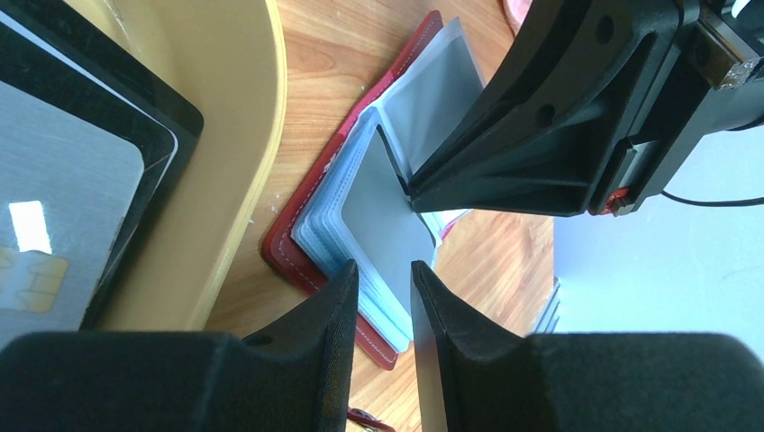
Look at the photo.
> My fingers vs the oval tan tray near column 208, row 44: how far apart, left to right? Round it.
Left by 4 centimetres
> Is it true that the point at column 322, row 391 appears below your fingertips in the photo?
Yes
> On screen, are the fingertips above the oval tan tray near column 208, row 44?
No
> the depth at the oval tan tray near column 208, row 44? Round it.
8 centimetres
